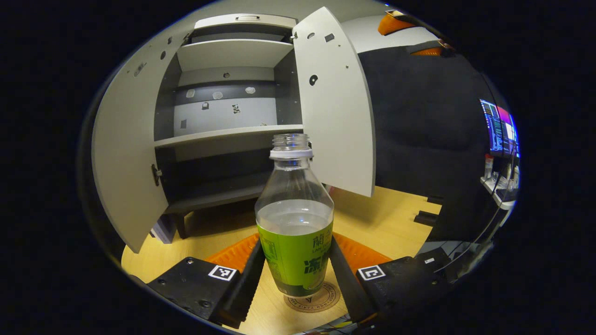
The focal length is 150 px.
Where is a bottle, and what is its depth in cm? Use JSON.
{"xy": [294, 203], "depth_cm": 10.1}
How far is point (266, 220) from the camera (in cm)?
9.9
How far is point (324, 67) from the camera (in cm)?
31.0
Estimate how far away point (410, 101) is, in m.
0.827
